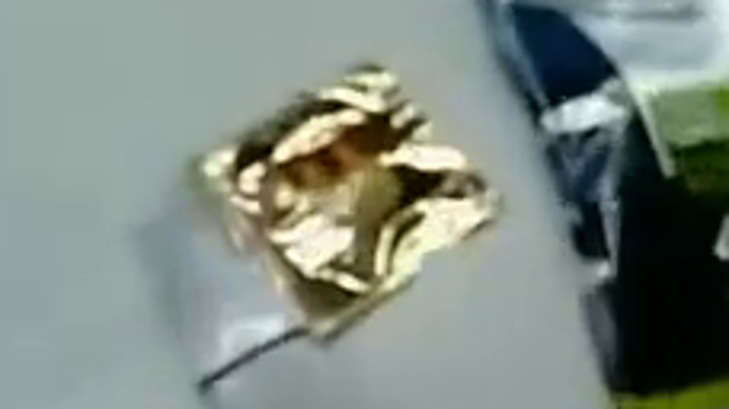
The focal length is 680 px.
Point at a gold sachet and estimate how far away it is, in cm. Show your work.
Pixel: (343, 186)
Edges: (262, 253), (430, 124)
Apparent span = sqrt((430 - 262)**2 + (253 - 124)**2) = 212 px
Actual span ~ 6.0 cm
Depth = focal length * actual span / apparent span = 680 * 6.0 / 212 = 19.2 cm
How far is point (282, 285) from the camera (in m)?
0.168
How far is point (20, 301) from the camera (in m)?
0.162
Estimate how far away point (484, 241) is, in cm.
17.7
